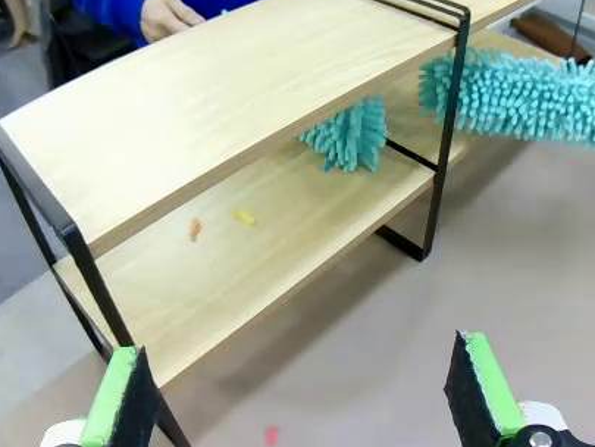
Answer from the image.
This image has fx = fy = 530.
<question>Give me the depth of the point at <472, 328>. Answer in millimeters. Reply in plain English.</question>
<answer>From where the picture was taken, the point at <472, 328> is about 641 mm away.</answer>
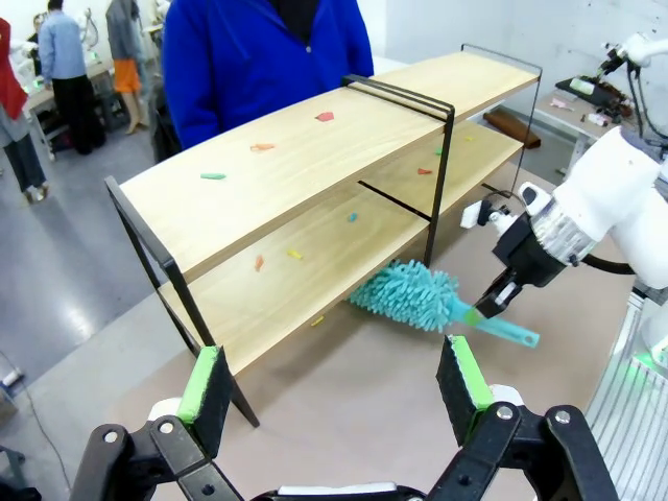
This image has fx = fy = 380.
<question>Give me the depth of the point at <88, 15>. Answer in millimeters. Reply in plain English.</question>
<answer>From where the picture was taken, the point at <88, 15> is about 2507 mm away.</answer>
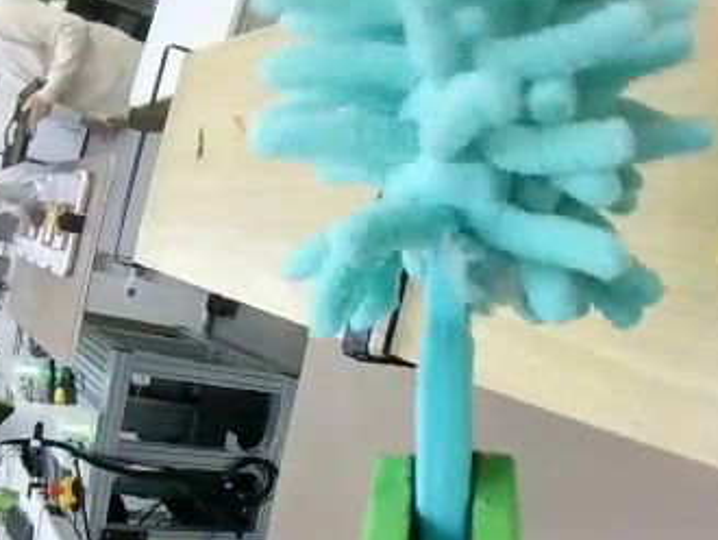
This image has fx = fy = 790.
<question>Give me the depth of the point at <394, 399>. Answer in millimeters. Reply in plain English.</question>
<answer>From where the picture was taken, the point at <394, 399> is about 898 mm away.</answer>
